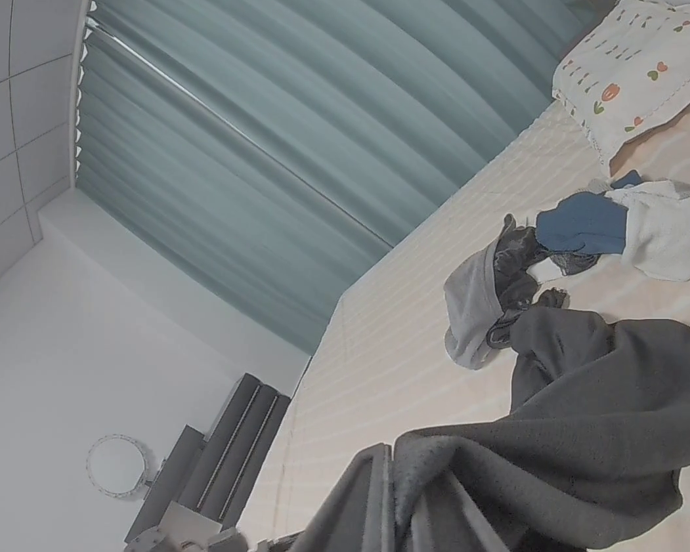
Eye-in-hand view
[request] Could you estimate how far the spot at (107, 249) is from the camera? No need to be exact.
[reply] ~2.8 meters
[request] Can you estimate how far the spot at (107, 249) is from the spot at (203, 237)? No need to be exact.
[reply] ~1.0 meters
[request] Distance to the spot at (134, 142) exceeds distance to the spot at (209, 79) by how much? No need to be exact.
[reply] ~0.5 meters
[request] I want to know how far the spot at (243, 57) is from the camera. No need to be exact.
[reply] ~1.6 meters
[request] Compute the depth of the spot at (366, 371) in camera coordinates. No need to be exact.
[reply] ~1.1 meters
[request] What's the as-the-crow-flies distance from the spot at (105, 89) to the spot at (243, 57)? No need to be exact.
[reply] ~1.2 meters
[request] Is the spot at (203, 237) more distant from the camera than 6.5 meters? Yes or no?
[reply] no
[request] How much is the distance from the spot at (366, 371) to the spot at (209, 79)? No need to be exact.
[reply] ~1.8 meters
